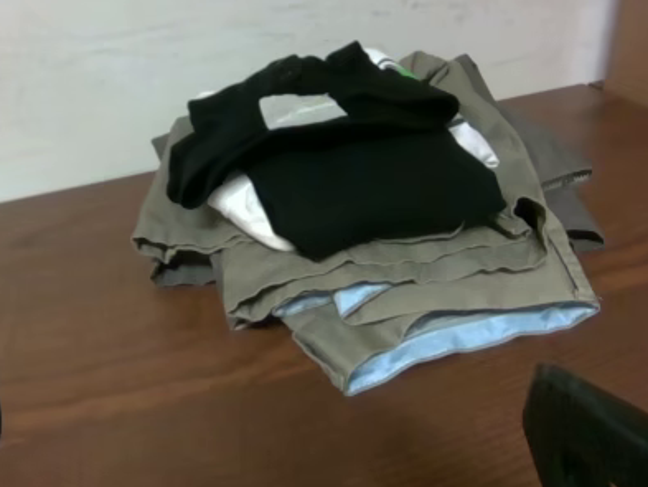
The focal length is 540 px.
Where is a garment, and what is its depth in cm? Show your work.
Pixel: (340, 170)
Edges: (166, 189), (446, 127)
Apparent size = sqrt((446 - 166)^2 + (189 - 127)^2) = 287 px
Real size: about 19.9 cm
Distance from the camera = focal length * real size / apparent size = 540 * 19.9 / 287 = 37.4 cm
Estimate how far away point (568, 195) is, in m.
0.431
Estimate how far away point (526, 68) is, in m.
0.649
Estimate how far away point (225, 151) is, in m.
0.354
